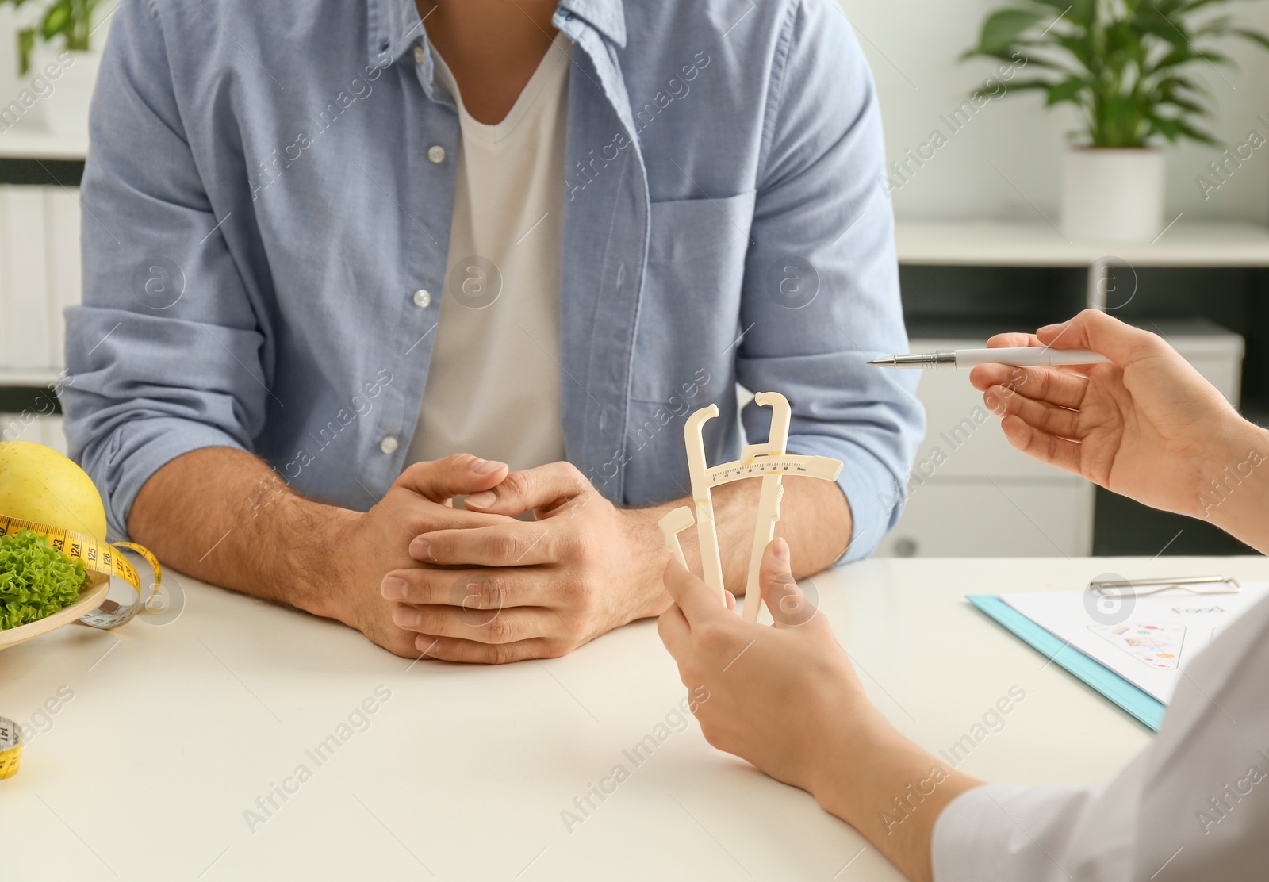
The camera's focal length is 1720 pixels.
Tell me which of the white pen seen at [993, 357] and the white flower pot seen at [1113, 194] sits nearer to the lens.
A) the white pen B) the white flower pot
A
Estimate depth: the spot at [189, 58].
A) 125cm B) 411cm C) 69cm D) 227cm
A
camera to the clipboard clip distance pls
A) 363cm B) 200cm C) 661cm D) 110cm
D
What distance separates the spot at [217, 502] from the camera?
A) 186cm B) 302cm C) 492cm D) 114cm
D
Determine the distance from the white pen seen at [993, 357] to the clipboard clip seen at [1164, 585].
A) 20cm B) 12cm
A
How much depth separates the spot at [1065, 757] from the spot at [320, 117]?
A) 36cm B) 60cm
A
